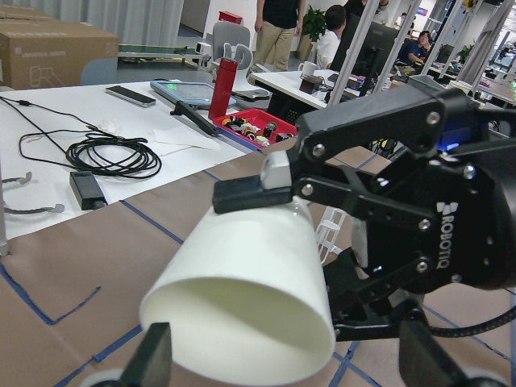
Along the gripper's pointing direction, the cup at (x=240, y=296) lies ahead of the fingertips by 6.1 cm.
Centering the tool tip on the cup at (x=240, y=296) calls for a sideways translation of 2.4 cm to the left.
